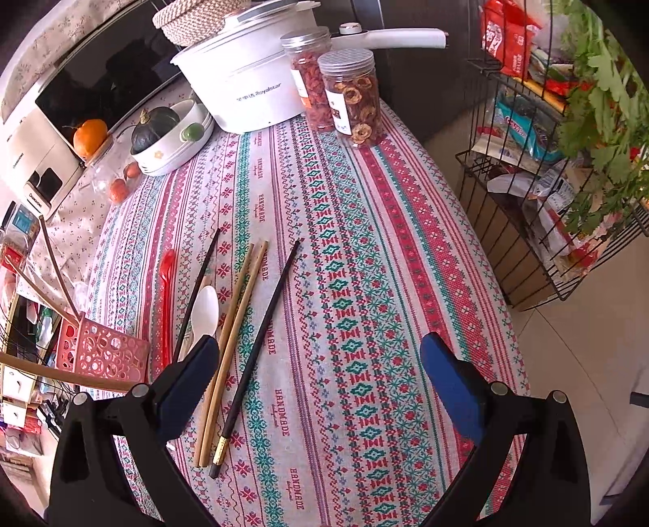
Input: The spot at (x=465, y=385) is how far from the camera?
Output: The spot at (x=465, y=385) appears at a camera distance of 6.7 cm.
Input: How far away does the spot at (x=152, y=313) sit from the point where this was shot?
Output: The camera is separated from the spot at (x=152, y=313) by 25.6 cm.
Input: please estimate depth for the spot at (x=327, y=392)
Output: Seen from the camera, the spot at (x=327, y=392) lies at a depth of 17.9 cm.
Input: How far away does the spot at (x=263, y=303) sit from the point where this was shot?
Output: The estimated depth of the spot at (x=263, y=303) from the camera is 22.6 cm.
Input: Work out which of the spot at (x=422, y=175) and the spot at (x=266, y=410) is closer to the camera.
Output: Of the spot at (x=266, y=410) and the spot at (x=422, y=175), the one nearer the lens is the spot at (x=266, y=410).
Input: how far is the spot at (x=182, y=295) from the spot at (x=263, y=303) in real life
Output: The Euclidean distance from the spot at (x=263, y=303) to the spot at (x=182, y=295) measures 10.9 cm.
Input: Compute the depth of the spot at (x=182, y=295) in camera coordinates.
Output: Looking through the camera, the spot at (x=182, y=295) is about 25.4 cm away.
